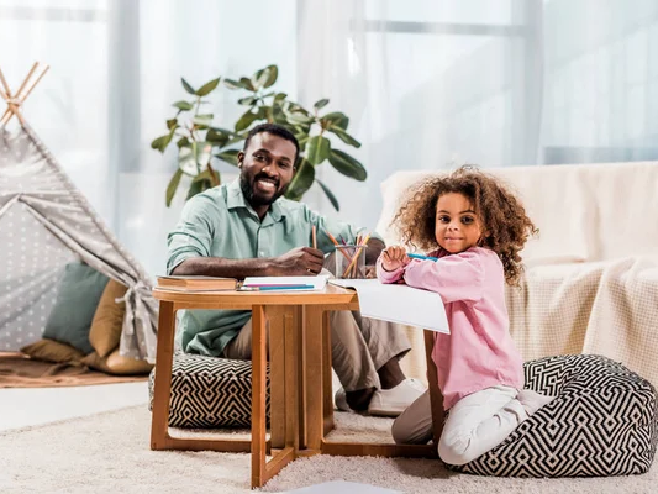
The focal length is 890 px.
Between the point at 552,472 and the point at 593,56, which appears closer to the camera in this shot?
the point at 552,472

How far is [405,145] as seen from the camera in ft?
13.8

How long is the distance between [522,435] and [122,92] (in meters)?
2.76

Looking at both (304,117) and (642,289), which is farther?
(304,117)

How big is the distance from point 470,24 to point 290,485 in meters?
2.97

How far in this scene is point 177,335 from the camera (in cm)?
269

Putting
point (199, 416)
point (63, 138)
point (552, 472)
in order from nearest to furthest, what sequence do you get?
1. point (552, 472)
2. point (199, 416)
3. point (63, 138)

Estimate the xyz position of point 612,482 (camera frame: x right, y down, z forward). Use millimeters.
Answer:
(579, 479, 1818)

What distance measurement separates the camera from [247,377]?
2347 mm

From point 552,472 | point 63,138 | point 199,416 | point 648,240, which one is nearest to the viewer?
point 552,472

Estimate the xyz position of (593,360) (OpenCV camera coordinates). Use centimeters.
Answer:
(63, 27, 212)

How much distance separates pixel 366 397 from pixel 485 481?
2.61 ft

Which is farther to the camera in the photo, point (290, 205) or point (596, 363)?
point (290, 205)

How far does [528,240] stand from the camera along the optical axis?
3.38 m

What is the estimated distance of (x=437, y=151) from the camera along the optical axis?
13.7 ft

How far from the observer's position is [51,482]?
1.84 metres

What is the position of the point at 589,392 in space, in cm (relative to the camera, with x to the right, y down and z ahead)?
(56, 31, 192)

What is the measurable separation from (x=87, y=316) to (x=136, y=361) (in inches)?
15.6

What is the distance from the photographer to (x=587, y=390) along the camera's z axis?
6.32 ft

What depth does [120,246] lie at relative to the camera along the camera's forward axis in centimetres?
340

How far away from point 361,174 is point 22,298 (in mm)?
1527

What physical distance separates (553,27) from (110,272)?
2.35 metres

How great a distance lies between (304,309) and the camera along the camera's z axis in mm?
2092
